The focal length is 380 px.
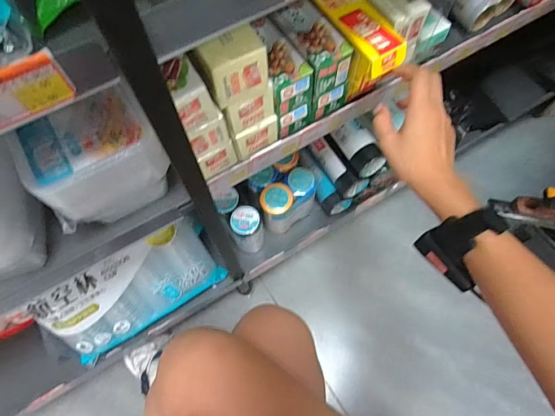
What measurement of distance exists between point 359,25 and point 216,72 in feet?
0.60

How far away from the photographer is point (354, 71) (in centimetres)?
42.3

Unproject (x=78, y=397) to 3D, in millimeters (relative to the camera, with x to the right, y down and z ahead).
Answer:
(-392, 372, 743)

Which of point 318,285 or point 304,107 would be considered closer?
point 304,107

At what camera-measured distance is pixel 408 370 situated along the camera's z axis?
78.1 centimetres

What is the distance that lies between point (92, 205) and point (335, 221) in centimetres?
48.1

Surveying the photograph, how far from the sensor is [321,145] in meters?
0.69

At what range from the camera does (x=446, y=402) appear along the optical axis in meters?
0.76

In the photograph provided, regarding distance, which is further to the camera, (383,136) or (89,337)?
(89,337)

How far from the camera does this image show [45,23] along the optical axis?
0.765ft

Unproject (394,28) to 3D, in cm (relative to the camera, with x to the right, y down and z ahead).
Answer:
(12.6, -19.4, 40.9)

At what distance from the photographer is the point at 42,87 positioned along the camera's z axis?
23.0 cm

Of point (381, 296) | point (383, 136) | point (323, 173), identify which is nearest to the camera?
point (383, 136)

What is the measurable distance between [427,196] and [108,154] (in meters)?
0.30

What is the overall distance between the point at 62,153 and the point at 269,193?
35.4cm

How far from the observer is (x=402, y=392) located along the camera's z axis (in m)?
0.77

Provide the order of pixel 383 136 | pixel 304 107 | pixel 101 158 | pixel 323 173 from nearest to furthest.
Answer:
1. pixel 101 158
2. pixel 383 136
3. pixel 304 107
4. pixel 323 173

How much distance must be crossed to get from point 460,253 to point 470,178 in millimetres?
632

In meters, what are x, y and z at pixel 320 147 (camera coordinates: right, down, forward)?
(0.079, -0.110, 0.692)

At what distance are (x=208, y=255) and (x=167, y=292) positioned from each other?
9.0 centimetres

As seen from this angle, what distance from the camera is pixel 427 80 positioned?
1.228 ft

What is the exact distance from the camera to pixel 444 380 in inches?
30.09
